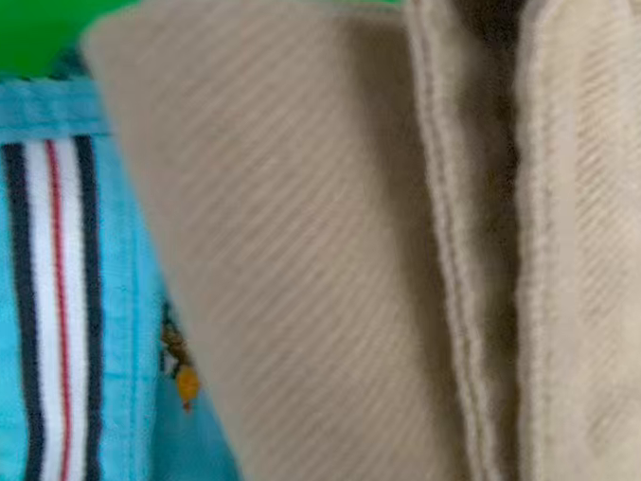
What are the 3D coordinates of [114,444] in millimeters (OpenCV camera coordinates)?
(-48, 47, 172)

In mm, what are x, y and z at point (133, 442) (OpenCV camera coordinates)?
(-43, 47, 173)

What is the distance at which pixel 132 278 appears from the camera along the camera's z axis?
16.6cm

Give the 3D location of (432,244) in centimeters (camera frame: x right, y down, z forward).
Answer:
(1.4, 0.1, 7.7)

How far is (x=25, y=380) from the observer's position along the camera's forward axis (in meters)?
0.166

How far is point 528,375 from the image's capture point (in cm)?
6.9

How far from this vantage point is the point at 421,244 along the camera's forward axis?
0.252 ft

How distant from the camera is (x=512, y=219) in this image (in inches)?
2.90

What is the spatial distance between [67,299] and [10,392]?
2.4 centimetres

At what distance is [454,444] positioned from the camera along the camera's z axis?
0.237 feet

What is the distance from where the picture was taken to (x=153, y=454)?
0.190 m

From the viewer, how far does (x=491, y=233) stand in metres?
0.073

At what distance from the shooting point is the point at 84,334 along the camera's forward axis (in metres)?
0.165
